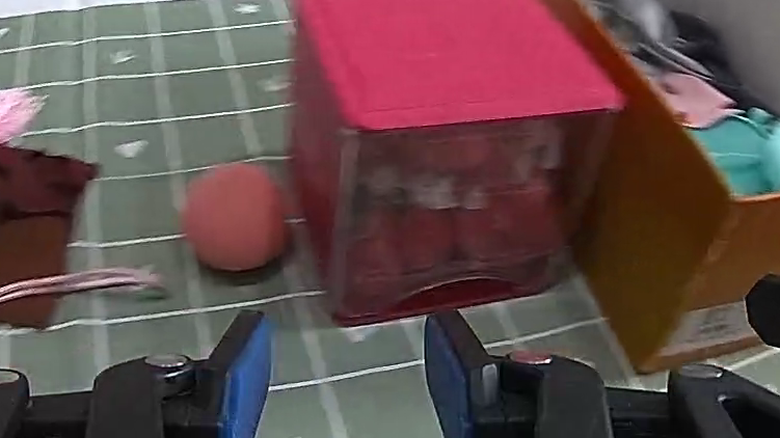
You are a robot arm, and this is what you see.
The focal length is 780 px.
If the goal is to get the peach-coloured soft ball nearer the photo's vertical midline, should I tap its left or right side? left
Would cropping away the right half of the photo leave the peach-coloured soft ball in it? yes
